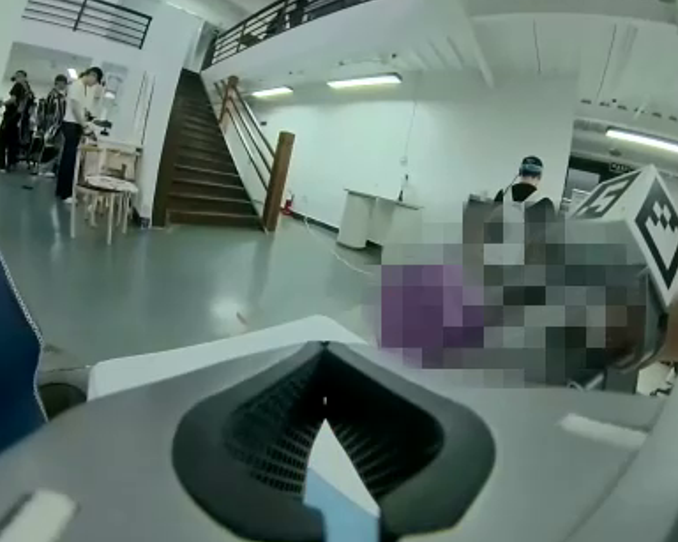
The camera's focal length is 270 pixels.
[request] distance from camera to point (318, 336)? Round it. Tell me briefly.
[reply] Roughly 0.7 m from the viewpoint.
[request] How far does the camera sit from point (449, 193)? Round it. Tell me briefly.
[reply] That's 2.9 m.
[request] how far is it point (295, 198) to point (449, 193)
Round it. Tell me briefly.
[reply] Best guess: 2.4 m.
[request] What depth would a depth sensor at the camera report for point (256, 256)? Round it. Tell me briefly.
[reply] 2.3 m from the camera.
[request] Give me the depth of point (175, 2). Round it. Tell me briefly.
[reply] 3.1 m.
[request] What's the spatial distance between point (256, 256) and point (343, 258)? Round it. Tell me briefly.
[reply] Looks like 1.0 m.
